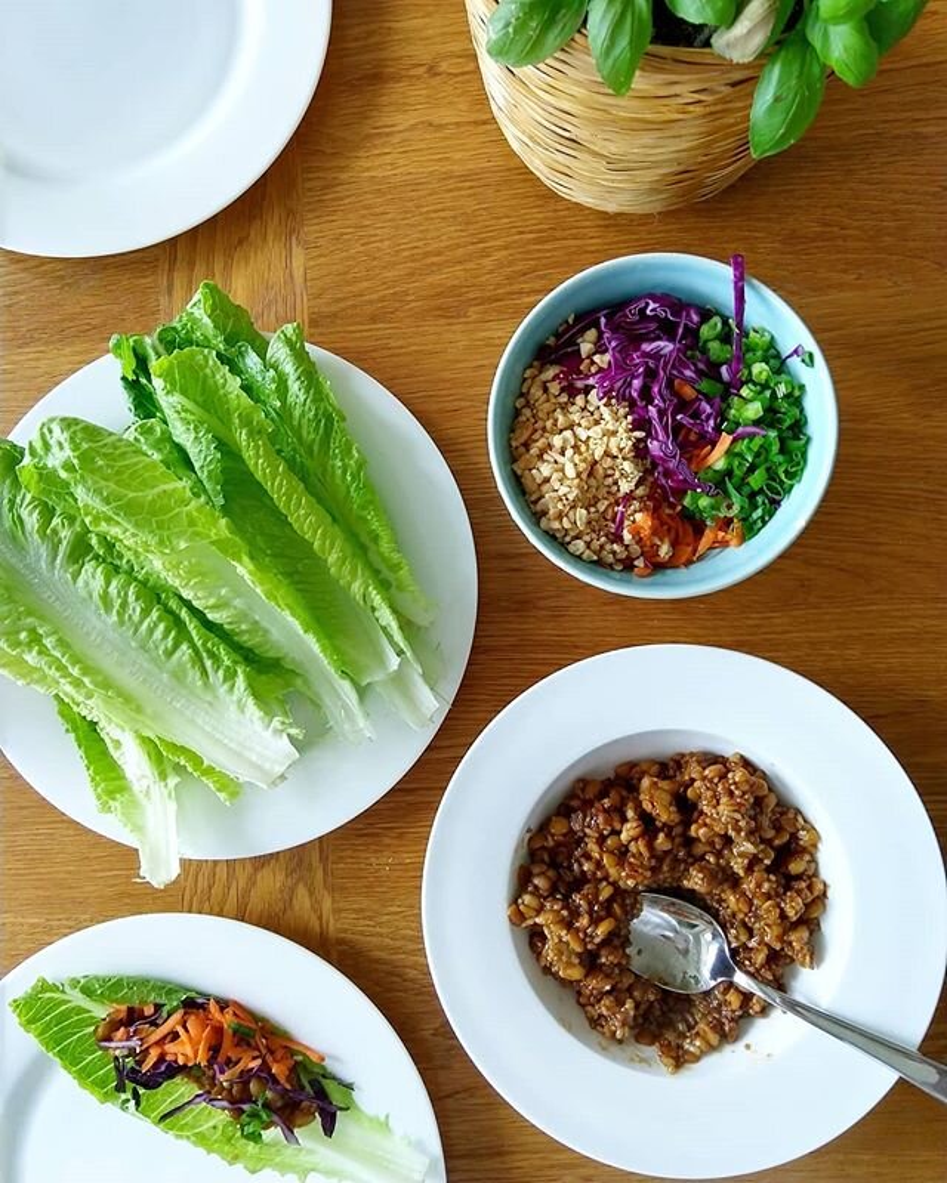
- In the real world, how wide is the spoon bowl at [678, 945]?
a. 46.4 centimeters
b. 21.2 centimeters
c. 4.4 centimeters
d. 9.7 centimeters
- c
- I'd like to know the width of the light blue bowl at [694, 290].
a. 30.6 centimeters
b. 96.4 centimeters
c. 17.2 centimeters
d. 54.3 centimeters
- c
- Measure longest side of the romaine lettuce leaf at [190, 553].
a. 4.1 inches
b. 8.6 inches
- b
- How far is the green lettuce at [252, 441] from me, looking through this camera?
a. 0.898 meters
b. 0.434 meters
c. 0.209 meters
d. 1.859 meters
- a
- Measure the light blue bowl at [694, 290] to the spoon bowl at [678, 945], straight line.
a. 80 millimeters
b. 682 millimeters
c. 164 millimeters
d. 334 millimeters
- d
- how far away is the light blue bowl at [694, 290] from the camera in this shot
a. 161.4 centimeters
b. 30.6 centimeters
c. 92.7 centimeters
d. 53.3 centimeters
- c
